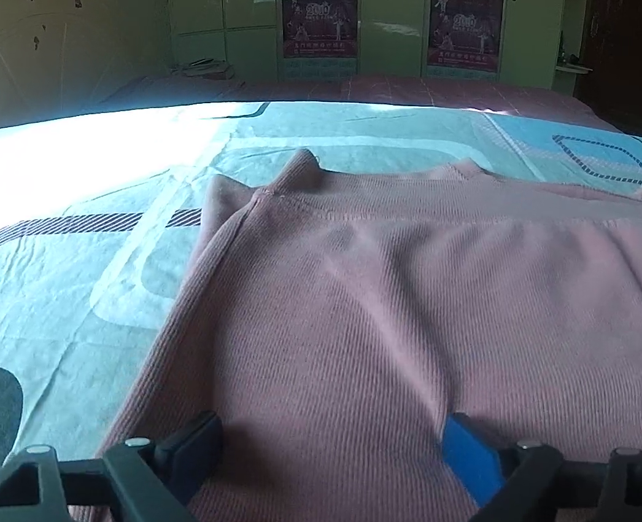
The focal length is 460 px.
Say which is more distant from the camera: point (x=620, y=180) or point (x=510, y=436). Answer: point (x=620, y=180)
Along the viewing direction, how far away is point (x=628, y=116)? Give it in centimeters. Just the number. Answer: 269.7
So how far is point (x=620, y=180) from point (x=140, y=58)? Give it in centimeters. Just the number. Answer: 209.4
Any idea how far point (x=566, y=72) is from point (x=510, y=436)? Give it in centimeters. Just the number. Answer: 299.3
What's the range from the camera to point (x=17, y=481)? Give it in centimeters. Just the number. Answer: 7.4
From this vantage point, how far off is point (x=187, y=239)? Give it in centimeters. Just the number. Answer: 27.3
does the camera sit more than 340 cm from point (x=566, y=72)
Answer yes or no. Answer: No
